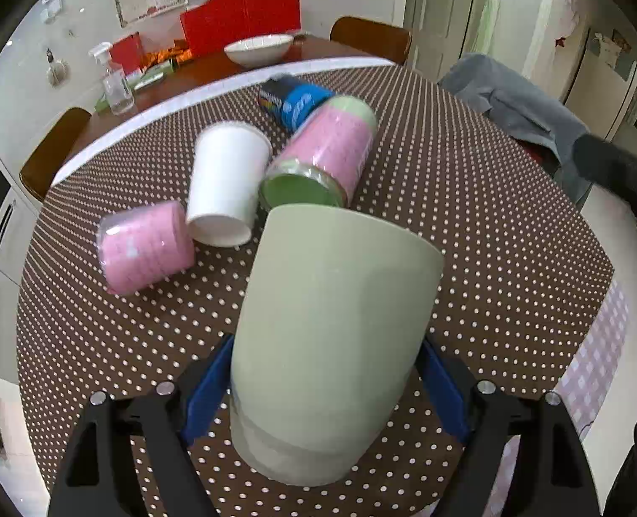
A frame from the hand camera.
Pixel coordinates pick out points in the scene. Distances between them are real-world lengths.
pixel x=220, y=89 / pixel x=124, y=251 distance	409 mm
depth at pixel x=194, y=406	64 mm
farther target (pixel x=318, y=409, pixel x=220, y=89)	pixel x=220, y=89
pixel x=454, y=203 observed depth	233 mm
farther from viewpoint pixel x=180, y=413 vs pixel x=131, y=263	pixel x=131, y=263
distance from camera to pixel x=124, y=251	149 mm
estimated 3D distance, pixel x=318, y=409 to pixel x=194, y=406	40 mm
